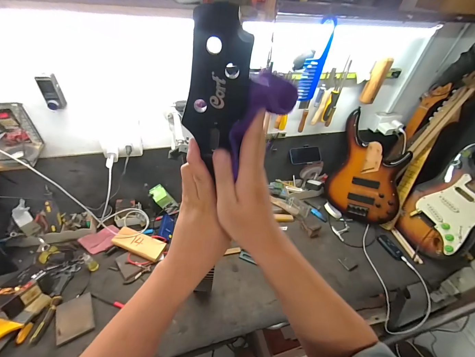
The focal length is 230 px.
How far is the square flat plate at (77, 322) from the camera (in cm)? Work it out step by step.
Edge pixels: (89, 293), (56, 345)
Physical size ≈ 19.8 cm
Apparent size = √((89 - 56)² + (345 - 293)²) = 62 px
Distance = focal length × physical size / apparent size = 230 × 19.8 / 62 = 73.5 cm
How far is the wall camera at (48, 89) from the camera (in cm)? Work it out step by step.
Edge pixels: (43, 75), (60, 109)
Physical size ≈ 10.8 cm
Apparent size = √((60 - 43)² + (109 - 75)²) = 38 px
Distance = focal length × physical size / apparent size = 230 × 10.8 / 38 = 65.4 cm
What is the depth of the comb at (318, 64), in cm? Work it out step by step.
Edge pixels: (330, 17), (301, 101)
Physical size ≈ 25.1 cm
Apparent size = √((330 - 301)² + (101 - 17)²) = 89 px
Distance = focal length × physical size / apparent size = 230 × 25.1 / 89 = 64.9 cm
